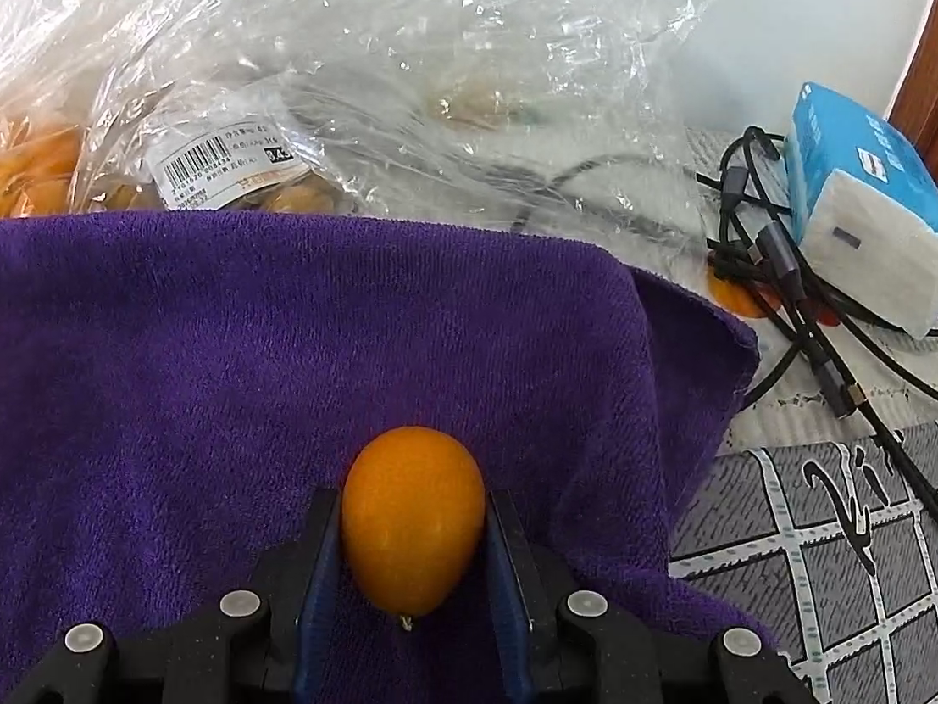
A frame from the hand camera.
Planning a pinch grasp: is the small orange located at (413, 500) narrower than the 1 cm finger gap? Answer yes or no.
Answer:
No.
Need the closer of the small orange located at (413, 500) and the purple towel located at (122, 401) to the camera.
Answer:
The small orange.
